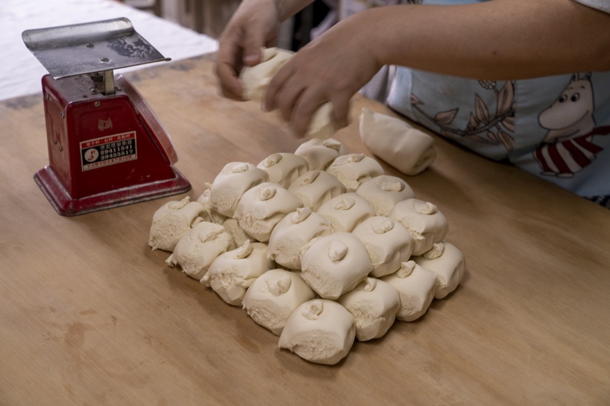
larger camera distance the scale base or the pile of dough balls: the scale base
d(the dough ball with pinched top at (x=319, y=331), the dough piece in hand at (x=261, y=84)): 299mm
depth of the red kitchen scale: 1129mm
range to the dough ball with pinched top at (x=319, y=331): 982mm
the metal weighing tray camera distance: 1124mm
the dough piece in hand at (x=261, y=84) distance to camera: 1099mm
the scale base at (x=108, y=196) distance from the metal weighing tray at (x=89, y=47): 183mm
